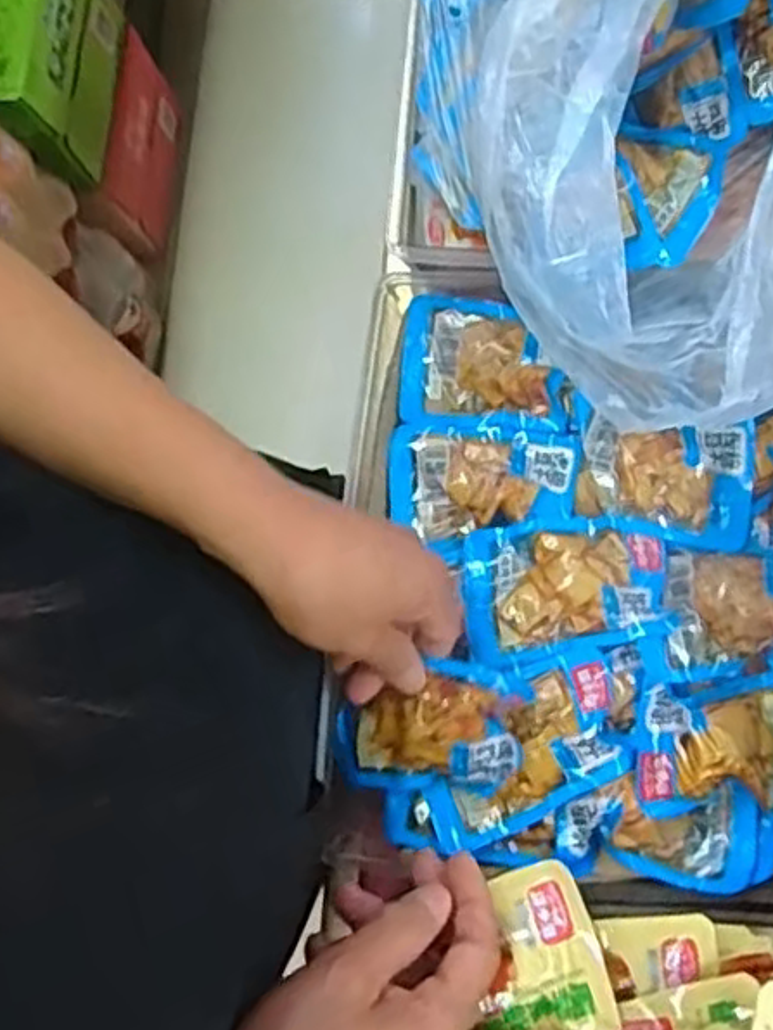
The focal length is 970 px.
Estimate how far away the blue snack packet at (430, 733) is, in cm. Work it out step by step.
Edges: (335, 741), (520, 741)
Real span ≈ 8.8 cm
Span in the image = 520 - 335 = 185 px
Depth = focal length * real span / span in the image = 970 * 8.8 / 185 = 46.1 cm
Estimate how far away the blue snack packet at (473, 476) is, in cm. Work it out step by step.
Edges: (387, 486), (577, 481)
Real span ≈ 10.1 cm
Span in the image = sqrt((577 - 387)^2 + (486 - 481)^2) = 190 px
Depth = focal length * real span / span in the image = 970 * 10.1 / 190 = 51.6 cm
